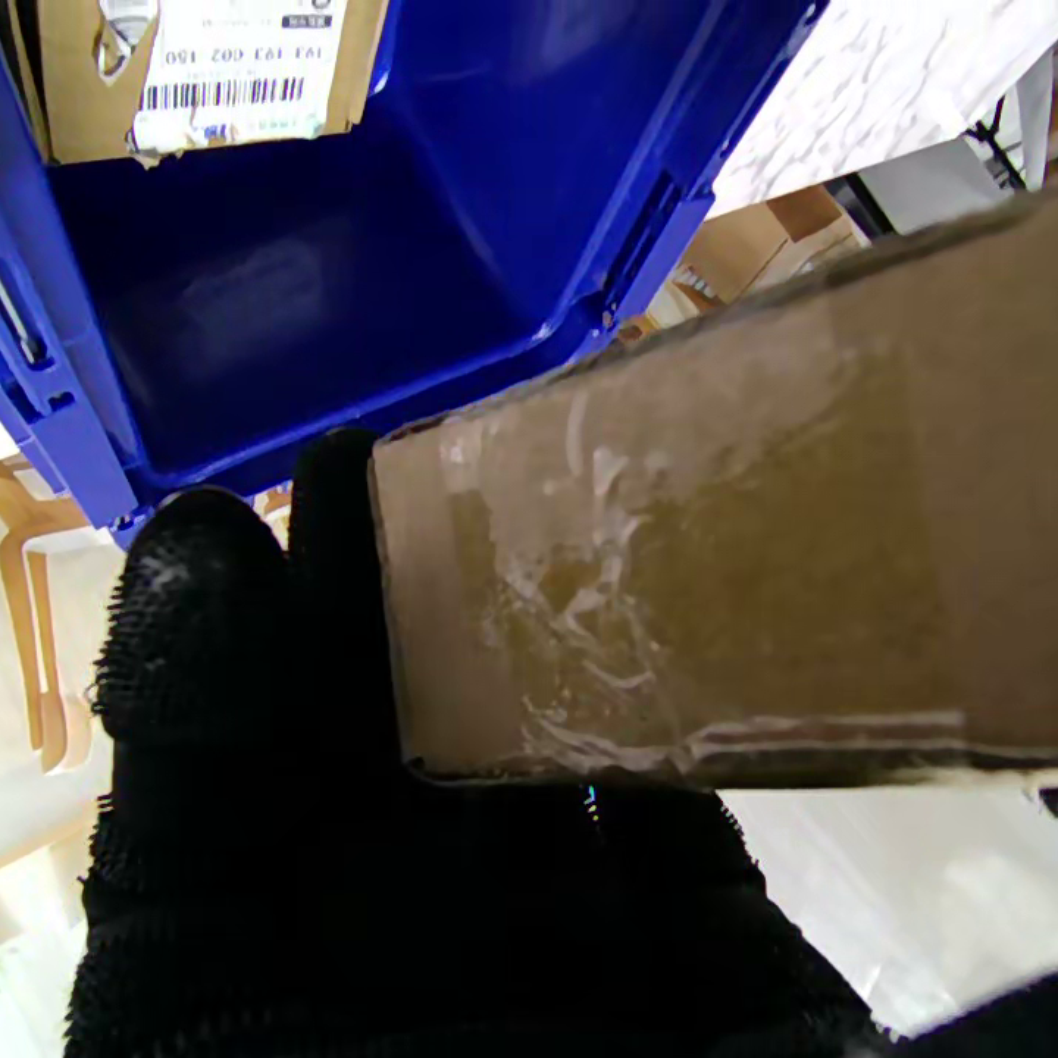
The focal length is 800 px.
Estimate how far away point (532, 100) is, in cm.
28.1
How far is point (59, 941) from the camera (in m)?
0.468
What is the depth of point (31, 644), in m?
0.511
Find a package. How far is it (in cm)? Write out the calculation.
Location: (788, 553)
Edges: (759, 295), (812, 784)
Span in pixels = sqrt((812 - 759)**2 + (784 - 295)**2) = 492 px
Actual span ~ 4.3 cm
Distance = focal length * actual span / span in pixels = 800 * 4.3 / 492 = 7.0 cm
